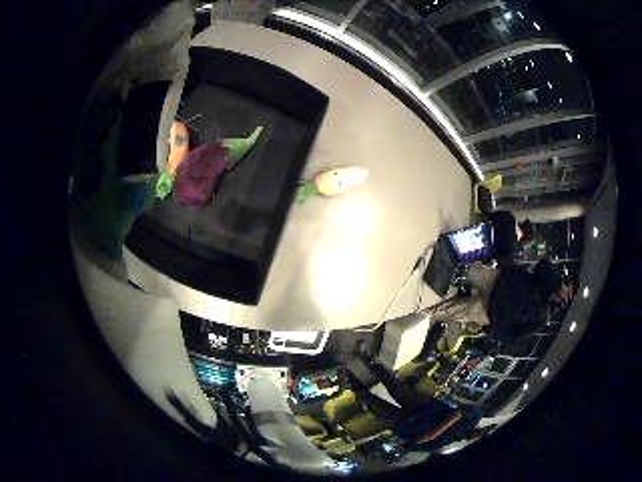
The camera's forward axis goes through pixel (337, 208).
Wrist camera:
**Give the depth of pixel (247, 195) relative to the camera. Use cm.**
30.4 centimeters

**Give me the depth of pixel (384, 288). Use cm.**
47.7 centimeters

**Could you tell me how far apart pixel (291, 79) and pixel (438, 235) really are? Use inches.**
33.2 inches

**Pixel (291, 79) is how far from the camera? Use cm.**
23.8 centimeters

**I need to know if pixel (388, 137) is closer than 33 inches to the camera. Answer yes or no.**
yes

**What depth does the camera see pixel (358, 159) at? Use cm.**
46.2 centimeters

